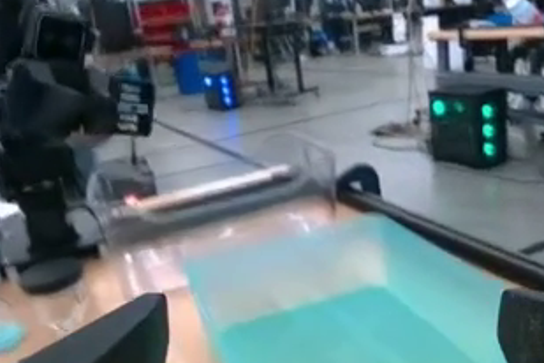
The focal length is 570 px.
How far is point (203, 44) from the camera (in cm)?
537.2
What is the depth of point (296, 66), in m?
5.672
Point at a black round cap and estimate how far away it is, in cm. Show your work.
Position in the image: (48, 277)
Edge pixels: (20, 276), (80, 276)
Span in pixels = 80 - 20 = 60 px
True span: about 7.1 cm
Distance from the camera = focal length * true span / span in pixels = 570 * 7.1 / 60 = 67.5 cm
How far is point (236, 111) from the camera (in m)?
5.600
